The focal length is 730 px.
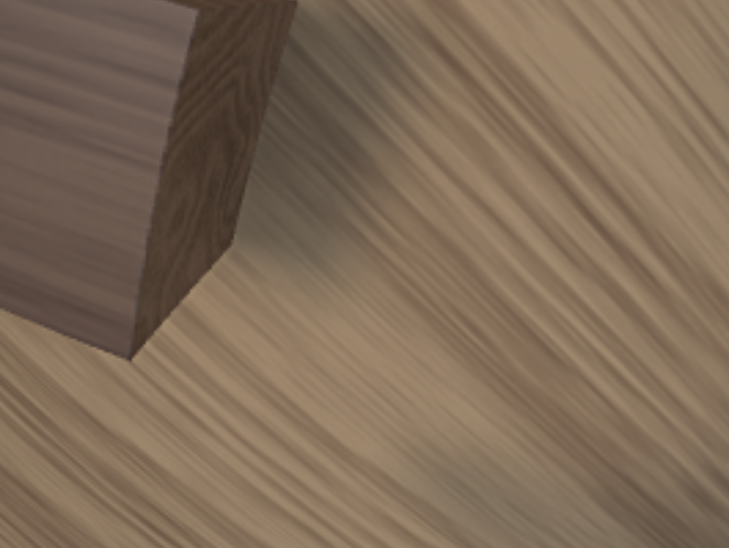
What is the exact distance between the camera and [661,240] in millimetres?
150

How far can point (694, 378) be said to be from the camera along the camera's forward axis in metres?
0.161

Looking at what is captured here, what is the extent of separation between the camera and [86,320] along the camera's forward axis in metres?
0.112

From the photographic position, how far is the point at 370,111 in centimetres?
14.9

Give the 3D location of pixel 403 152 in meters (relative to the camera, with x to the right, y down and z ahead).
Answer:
(0.008, -0.025, 0.151)

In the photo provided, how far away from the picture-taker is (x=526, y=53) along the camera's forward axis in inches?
5.50

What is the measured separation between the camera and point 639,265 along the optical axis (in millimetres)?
153

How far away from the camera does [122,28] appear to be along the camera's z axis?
3.70 inches

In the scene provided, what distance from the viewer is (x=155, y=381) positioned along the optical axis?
0.598 feet

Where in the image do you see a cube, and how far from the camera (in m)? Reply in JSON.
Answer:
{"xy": [70, 128], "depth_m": 0.101}
